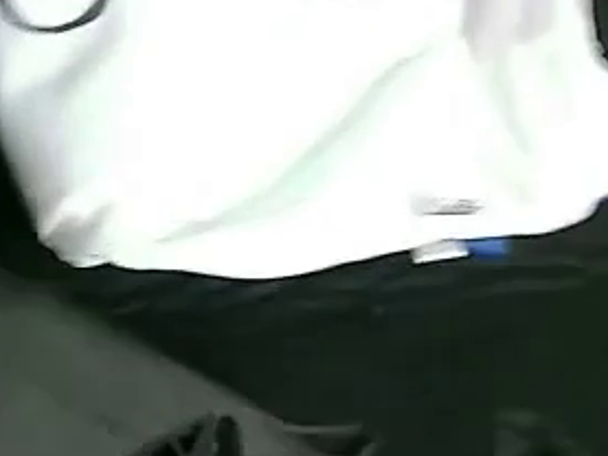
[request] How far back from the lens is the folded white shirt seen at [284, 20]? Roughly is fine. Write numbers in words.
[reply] Twenty-five centimetres
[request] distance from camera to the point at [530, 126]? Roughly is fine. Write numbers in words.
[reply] Twenty-six centimetres
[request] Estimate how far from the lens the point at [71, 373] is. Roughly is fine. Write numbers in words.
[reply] Twenty-five centimetres
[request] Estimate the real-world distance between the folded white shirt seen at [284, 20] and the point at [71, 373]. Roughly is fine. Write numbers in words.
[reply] Ten centimetres
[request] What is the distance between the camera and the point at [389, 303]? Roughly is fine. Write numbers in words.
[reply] Twenty-nine centimetres
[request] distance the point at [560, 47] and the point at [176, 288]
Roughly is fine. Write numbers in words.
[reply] Twelve centimetres
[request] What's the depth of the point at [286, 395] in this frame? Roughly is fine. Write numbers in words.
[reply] Twenty-seven centimetres
